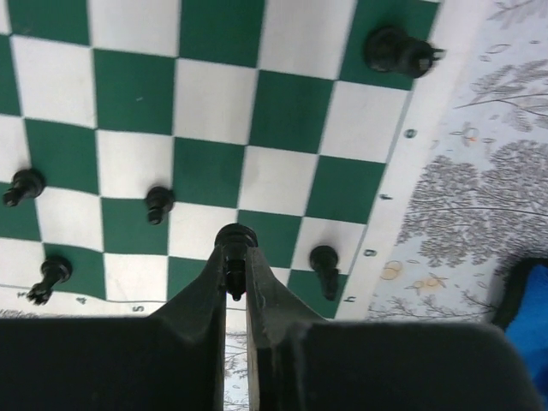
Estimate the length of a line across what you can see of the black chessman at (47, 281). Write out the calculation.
Real size: about 2.9 cm
Edges: (31, 301), (65, 259)
Apparent size = sqrt((65 - 31)^2 + (301 - 259)^2) = 54 px
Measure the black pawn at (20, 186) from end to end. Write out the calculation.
Real size: about 2.0 cm
Edges: (4, 193), (43, 177)
Apparent size = sqrt((43 - 4)^2 + (193 - 177)^2) = 42 px
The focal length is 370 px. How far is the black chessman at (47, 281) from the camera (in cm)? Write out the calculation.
Depth = focal length * real size / apparent size = 370 * 2.9 / 54 = 19.9 cm
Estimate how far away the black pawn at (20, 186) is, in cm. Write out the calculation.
Depth = focal length * real size / apparent size = 370 * 2.0 / 42 = 17.6 cm
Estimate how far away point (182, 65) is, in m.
0.167
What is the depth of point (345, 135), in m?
0.185
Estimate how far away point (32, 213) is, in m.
0.205
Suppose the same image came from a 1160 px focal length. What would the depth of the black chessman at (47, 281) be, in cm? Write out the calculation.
Depth = focal length * real size / apparent size = 1160 * 2.9 / 54 = 62.3 cm
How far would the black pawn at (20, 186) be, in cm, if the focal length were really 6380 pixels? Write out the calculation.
Depth = focal length * real size / apparent size = 6380 * 2.0 / 42 = 303.8 cm
